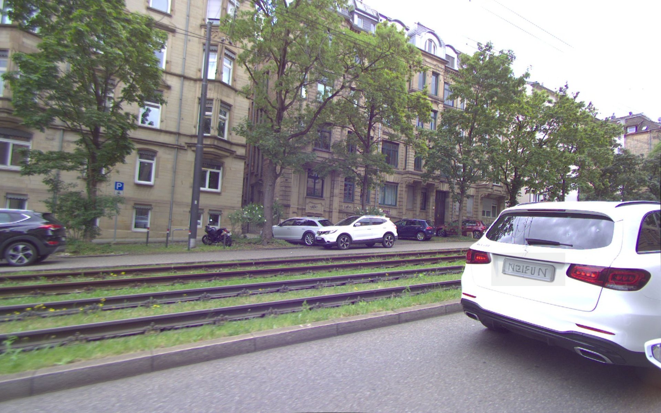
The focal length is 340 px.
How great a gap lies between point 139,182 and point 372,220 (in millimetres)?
13652

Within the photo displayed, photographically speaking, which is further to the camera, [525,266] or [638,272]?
[638,272]

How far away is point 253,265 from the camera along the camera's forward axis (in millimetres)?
8979

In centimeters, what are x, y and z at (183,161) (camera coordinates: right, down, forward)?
(-927, -282, 2100)

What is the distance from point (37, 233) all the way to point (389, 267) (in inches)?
407

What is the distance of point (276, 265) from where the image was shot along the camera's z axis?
9056 mm

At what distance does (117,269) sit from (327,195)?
769 inches

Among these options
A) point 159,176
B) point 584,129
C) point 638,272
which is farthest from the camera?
point 584,129

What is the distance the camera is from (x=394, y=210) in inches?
1165

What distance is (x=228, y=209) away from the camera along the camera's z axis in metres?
22.2

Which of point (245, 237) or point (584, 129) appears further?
point (584, 129)

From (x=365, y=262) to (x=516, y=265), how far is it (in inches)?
278

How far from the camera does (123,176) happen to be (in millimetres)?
19367

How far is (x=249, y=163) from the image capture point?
31.6 metres

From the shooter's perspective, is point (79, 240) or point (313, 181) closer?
point (79, 240)

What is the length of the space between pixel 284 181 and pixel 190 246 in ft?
32.8

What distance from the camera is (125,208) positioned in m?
19.3

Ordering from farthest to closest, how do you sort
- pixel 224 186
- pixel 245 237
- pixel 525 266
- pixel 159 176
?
1. pixel 224 186
2. pixel 159 176
3. pixel 245 237
4. pixel 525 266

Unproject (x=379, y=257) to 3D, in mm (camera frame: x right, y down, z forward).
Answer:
(1519, 1524, 11121)

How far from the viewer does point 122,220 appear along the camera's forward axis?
19233 mm

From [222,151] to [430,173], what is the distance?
15.5 m

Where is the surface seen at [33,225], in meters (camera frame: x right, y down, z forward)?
(-8.87, 0.47, 10.05)

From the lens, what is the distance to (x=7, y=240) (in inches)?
384
